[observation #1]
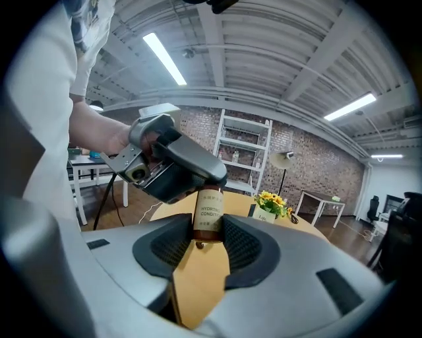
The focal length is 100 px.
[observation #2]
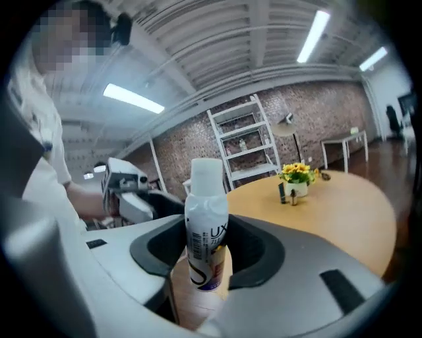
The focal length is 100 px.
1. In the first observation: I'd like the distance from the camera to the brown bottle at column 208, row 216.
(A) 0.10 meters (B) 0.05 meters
A
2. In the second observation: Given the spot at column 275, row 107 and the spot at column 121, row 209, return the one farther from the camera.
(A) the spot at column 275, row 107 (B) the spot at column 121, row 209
A
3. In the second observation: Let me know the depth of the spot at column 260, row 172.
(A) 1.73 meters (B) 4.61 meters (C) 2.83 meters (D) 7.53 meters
A
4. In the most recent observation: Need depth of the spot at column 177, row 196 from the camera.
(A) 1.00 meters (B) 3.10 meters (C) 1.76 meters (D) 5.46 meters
B
